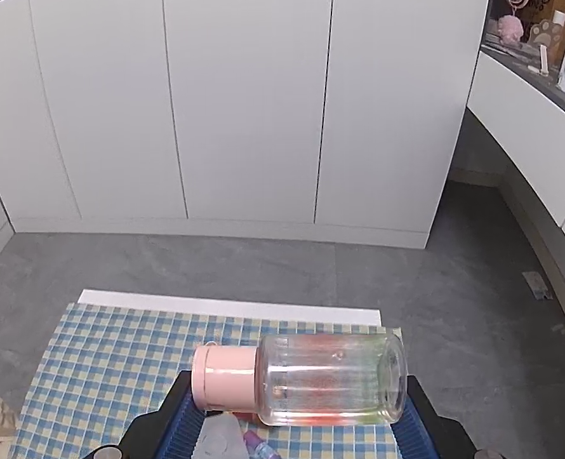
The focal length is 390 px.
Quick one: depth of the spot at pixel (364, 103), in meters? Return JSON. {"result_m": 1.135}
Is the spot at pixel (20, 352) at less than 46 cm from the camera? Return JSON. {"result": false}
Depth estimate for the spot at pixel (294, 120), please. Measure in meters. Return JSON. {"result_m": 1.185}
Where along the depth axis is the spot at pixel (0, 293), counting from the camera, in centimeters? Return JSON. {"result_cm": 124.4}
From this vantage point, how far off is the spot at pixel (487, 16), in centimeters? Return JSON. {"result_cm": 90.5}
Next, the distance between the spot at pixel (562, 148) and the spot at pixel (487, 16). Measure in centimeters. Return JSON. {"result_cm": 55.4}
